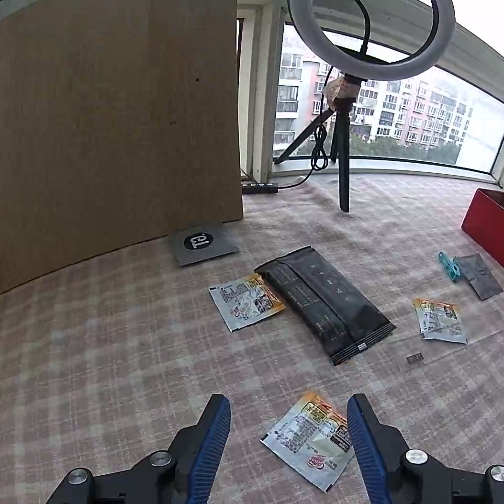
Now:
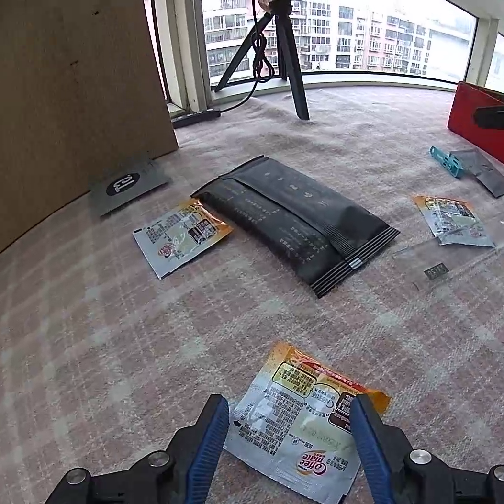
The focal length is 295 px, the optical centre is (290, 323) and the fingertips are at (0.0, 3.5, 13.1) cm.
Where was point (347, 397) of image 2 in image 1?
[343, 427]
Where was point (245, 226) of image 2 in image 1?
[293, 306]
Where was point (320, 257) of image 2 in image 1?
[340, 339]
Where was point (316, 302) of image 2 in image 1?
[332, 368]
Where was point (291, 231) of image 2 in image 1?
[324, 318]
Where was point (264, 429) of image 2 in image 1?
[292, 438]
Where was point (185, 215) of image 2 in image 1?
[251, 286]
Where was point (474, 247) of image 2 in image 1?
[448, 342]
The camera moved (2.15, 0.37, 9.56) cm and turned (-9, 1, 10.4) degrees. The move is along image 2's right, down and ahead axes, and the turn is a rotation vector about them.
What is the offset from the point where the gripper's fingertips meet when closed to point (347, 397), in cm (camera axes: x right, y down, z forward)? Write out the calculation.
Same point in image 1: (343, 427)
Lens distortion: too large to triangulate
Depth by eye ≈ 12.9 cm
Right of the camera = (x - centre x) · depth / focal length = (347 - 290) · 12.9 / 295 = 2.5 cm
Down from the camera = (y - centre y) · depth / focal length = (397 - 323) · 12.9 / 295 = 3.2 cm
From the fingertips = (right, down, depth) - fingertips = (2.5, 3.2, 12.9) - (0.0, 3.5, 13.1) = (2.5, -0.3, -0.2) cm
Between the fingers? maybe
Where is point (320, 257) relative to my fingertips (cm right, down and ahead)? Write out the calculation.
Same point in image 1: (340, 339)
Lens distortion: small
Corrected for the turn = (340, 339) rotated by (9, -1, -10.4) degrees = (333, 284)
Shift in y = 284 - 257 = 27 px
Pixels from centre = 284 - 323 = -39 px
Depth = (focal length · move down - pixels from centre · move ahead) / shift = (295 · 0.37 - (-39) · 9.56) / 27 = (109.15 - (-372.84)) / 27 = 481.99 / 27 = 17.9 cm
Right of the camera = (x - centre x) · depth / focal length = (320 - 290) · 17.9 / 295 = 1.8 cm
Down from the camera = (y - centre y) · depth / focal length = (257 - 323) · 17.9 / 295 = -4.0 cm
From the fingertips = (right, down, depth) - fingertips = (1.8, -4.0, 17.9) - (0.0, 3.5, 13.1) = (1.8, -7.5, 4.8) cm
Between the fingers? no
